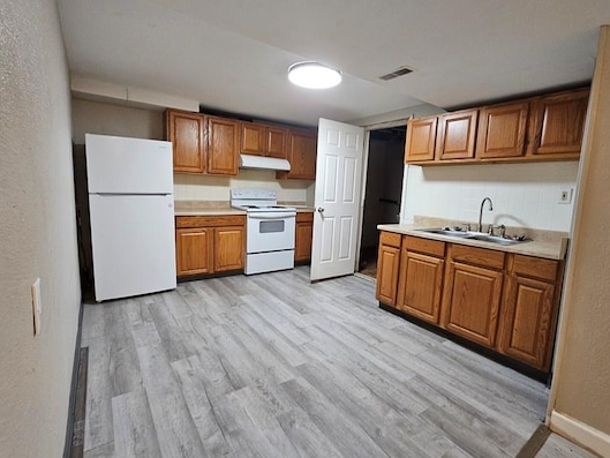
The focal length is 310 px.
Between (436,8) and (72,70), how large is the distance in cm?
300

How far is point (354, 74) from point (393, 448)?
227cm

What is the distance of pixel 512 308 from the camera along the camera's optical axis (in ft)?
7.08

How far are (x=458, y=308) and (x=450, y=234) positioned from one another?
677 mm

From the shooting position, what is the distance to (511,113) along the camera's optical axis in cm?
239

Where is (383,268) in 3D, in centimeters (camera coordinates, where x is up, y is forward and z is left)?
(-38, 304, -78)

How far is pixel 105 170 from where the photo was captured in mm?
2857

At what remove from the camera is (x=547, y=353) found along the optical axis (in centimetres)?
202

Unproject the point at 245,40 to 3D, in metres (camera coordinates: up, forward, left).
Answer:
(1.27, 2.03, 0.40)

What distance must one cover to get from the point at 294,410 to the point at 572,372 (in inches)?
58.1

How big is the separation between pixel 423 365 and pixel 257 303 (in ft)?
5.33

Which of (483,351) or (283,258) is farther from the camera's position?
(283,258)

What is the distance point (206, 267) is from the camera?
375 cm

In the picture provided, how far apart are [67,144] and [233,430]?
2140 mm

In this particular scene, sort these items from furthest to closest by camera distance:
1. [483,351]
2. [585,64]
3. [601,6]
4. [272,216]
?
[272,216]
[483,351]
[585,64]
[601,6]

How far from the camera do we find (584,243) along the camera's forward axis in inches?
60.7

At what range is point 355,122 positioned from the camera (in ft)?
13.9

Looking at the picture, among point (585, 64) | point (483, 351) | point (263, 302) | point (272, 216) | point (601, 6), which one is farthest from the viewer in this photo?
point (272, 216)

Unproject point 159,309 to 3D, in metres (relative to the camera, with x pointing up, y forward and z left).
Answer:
(-0.75, 2.90, 1.36)

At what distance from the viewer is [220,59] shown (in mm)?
2338

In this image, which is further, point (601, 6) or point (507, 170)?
point (507, 170)

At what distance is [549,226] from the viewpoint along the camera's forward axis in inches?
96.6

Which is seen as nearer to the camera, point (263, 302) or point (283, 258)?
point (263, 302)
